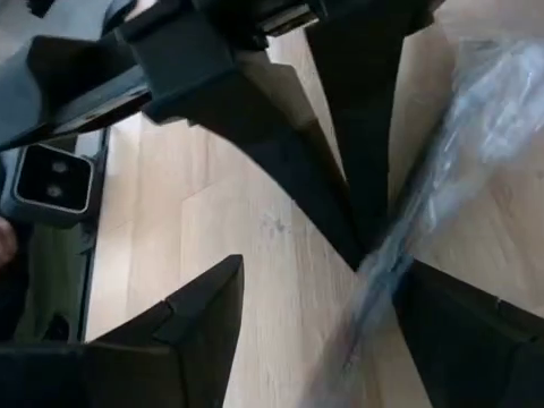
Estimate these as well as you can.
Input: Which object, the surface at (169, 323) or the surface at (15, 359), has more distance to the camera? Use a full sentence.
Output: Comparing how far the surface at (169, 323) and the surface at (15, 359) are from the camera, the farther is the surface at (169, 323).
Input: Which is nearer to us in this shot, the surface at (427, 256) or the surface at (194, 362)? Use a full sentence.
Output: Of the two, the surface at (427, 256) and the surface at (194, 362), the one nearest the camera is the surface at (194, 362).
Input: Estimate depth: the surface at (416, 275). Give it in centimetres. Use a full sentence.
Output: Relative to the camera, the surface at (416, 275) sits at a depth of 9.0 centimetres.
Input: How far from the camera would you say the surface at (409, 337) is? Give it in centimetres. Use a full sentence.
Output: In this image, the depth of the surface at (409, 337) is roughly 9.3 centimetres.
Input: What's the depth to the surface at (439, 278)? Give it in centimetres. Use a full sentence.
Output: From the lens, the surface at (439, 278) is about 8.6 centimetres away.
